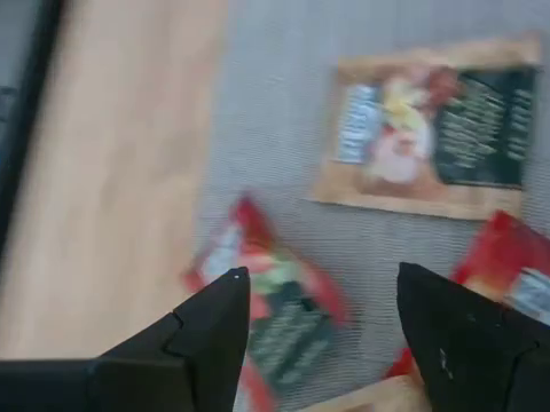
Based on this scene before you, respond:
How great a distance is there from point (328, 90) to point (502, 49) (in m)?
0.07

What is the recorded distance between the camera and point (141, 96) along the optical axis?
0.813 feet

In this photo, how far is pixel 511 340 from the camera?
60 mm

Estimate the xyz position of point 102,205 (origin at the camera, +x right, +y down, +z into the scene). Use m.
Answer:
(-0.110, 0.000, 0.240)

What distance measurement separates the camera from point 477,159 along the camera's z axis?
12.3cm

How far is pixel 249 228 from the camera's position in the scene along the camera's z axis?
0.17m

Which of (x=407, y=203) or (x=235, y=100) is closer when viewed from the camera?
(x=407, y=203)

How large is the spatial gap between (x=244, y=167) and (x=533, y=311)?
128mm

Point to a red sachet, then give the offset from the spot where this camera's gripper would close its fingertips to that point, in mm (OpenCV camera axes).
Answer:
[273, 300], offset (-14, 17, 36)

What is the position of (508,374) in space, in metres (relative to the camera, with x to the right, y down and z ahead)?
(0.038, 0.027, 0.058)

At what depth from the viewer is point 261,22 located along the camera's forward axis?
0.664 feet

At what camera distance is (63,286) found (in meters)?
0.24

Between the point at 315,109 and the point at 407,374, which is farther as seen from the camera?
the point at 315,109

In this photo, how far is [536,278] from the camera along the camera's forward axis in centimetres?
10.3

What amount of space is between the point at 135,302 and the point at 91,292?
1.69 inches

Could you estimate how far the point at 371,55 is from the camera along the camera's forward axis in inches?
6.26

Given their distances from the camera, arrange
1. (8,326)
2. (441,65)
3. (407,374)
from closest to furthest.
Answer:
(407,374) < (441,65) < (8,326)

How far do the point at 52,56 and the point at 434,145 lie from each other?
1.142 feet
